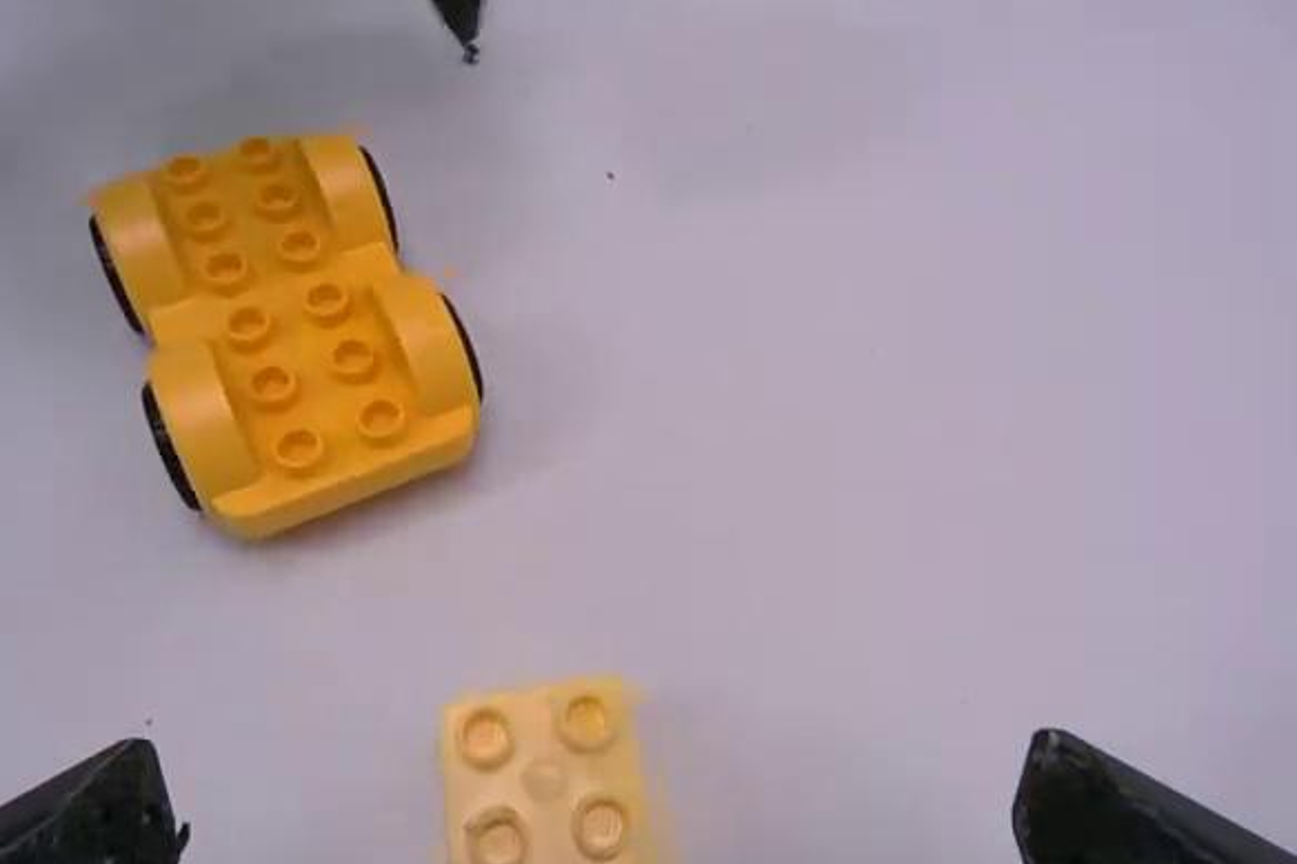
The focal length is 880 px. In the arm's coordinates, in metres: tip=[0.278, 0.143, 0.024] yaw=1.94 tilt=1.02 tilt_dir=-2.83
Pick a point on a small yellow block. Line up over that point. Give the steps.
Small yellow block: pixel (554, 858)
Going straight down, the gripper lands at: (571, 843)
Error right in the picture ≈ -0.003 m
Error up in the picture ≈ -0.001 m
Picture right, in the arm's axes = (cos(yaw), sin(yaw)) = (cos(1.94), sin(1.94)) = (-0.361, 0.933)
Picture up, in the arm's axes = (-sin(yaw), cos(yaw)) = (-0.933, -0.361)
Move = error right · picture right + error up · picture up = -0.003 · (-0.361, 0.933) + (-0.001) · (-0.933, -0.361) = (0.002, -0.002) m
Goal = tip + move = (0.278, 0.143) + (0.002, -0.002) = (0.280, 0.141) m
Length of the move = √(0.002² + (-0.002)²) = 0.003 m
Lined up before moving (within 0.02 m)? 0.003 < 0.02, so yes
